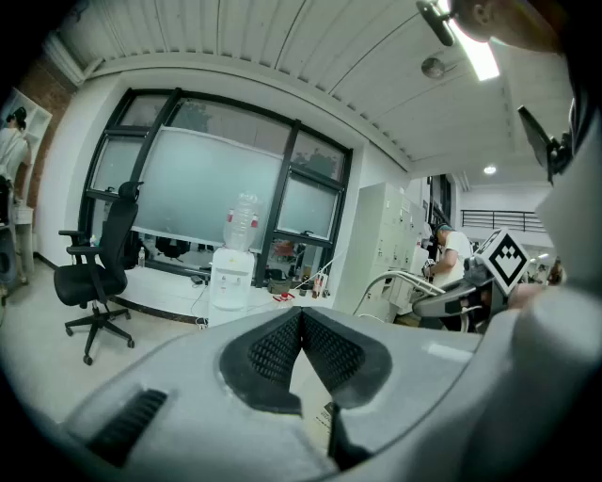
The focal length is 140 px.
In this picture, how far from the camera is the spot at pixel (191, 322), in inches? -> Somewhere near 43.2 in.
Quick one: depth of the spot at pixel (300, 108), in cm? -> Its depth is about 141.9 cm.
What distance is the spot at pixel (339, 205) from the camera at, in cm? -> 199.8 cm, roughly.
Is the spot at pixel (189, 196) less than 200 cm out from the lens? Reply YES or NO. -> YES
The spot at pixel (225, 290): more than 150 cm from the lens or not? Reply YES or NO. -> NO
